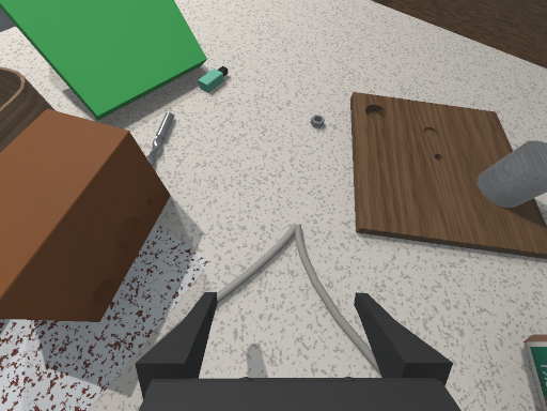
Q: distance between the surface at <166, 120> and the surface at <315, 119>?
about 15.9 cm
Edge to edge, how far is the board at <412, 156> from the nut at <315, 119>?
about 3.2 cm
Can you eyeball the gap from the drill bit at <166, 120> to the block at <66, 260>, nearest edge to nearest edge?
about 1.5 cm
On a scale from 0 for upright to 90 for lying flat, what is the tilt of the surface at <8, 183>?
about 90°
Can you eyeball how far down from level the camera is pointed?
about 63°
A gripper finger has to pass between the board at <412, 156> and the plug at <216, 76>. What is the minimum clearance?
about 15.2 cm
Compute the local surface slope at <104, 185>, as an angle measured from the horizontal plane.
about 90°
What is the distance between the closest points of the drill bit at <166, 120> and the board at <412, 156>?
about 19.2 cm
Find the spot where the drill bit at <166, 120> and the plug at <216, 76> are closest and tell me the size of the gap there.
about 5.3 cm
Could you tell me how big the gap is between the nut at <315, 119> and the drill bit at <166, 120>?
about 14.7 cm
